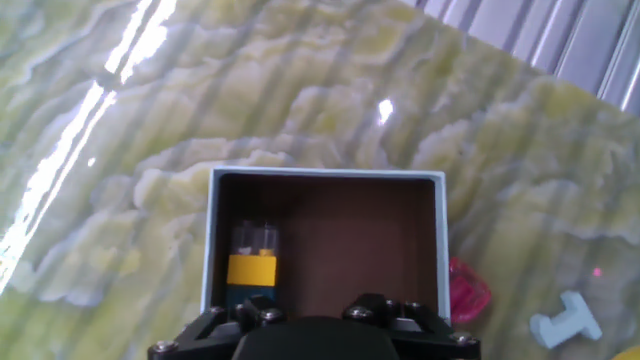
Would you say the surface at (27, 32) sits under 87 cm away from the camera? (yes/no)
Yes
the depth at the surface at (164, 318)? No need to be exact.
About 33 cm
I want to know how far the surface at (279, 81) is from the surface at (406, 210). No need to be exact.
About 14 cm
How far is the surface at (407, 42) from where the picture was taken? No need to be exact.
About 36 cm
